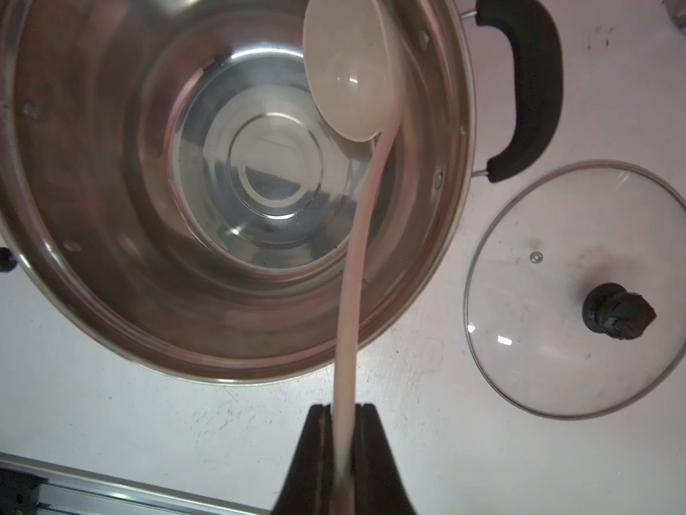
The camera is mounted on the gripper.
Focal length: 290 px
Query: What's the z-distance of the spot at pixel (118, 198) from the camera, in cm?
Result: 22.4 cm
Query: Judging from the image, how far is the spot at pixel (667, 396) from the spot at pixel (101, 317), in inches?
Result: 21.0 in
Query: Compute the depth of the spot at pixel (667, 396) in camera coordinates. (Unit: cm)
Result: 30.9 cm
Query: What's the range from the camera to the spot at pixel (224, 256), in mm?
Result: 277 mm
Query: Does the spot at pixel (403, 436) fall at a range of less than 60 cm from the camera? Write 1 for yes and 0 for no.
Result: 1
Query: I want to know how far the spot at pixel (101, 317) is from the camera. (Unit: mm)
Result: 177 mm
